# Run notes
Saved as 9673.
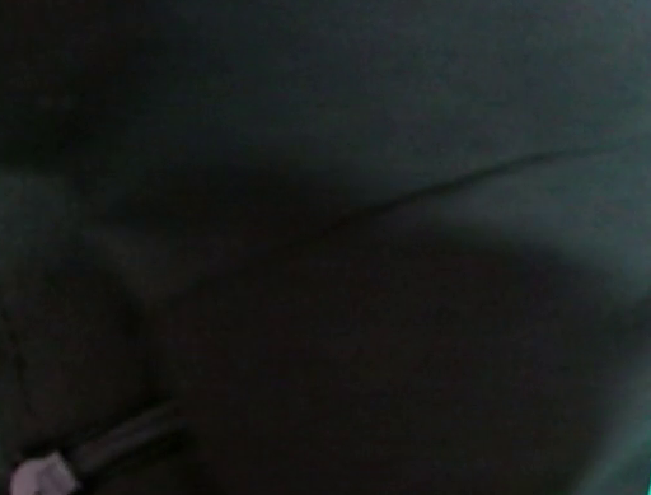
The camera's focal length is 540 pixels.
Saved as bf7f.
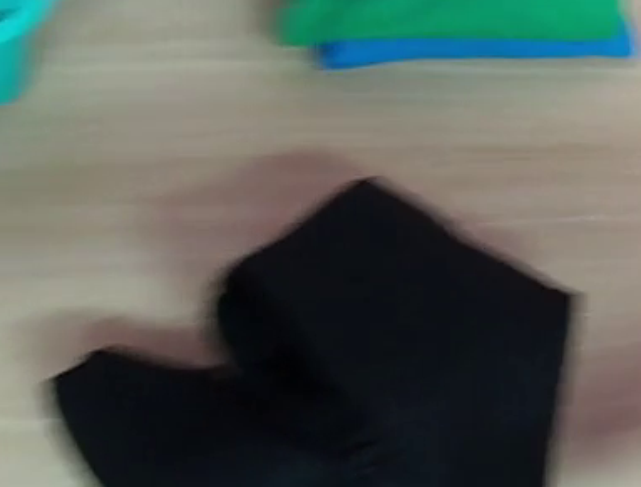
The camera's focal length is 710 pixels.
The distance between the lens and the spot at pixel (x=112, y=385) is 29.5 centimeters.
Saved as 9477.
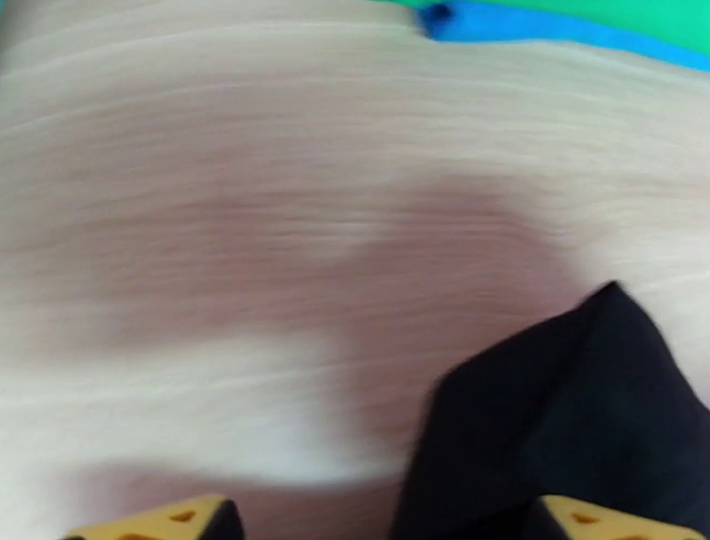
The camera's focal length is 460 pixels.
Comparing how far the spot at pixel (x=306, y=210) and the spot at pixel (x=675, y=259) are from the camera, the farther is the spot at pixel (x=675, y=259).
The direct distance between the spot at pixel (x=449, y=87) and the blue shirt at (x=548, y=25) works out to 5.3 centimeters.
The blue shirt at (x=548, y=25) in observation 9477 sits 15.8 centimeters from the camera.
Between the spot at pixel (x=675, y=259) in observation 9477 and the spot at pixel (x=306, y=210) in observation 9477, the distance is 18.4 centimeters.
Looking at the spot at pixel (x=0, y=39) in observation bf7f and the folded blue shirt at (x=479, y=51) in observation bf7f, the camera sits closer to the spot at pixel (x=0, y=39) in observation bf7f.
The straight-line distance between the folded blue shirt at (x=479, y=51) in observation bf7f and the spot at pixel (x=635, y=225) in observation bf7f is 16.0 centimeters.
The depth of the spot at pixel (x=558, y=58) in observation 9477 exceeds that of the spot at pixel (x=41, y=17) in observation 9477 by 4.6 centimeters.
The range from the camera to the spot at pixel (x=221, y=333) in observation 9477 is 15.0 centimeters.
